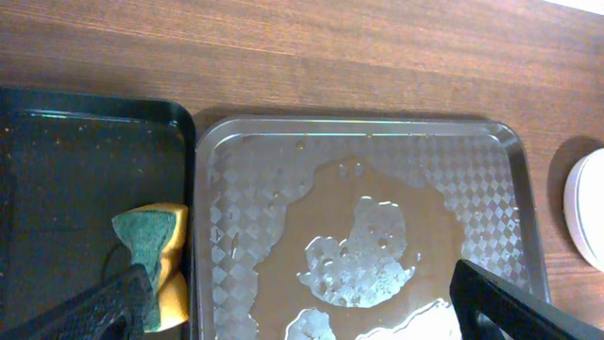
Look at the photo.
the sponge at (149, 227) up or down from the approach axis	down
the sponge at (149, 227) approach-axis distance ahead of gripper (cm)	11.4
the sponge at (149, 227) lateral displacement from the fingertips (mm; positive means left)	114
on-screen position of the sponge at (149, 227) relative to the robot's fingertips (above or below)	above
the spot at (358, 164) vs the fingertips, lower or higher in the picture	higher
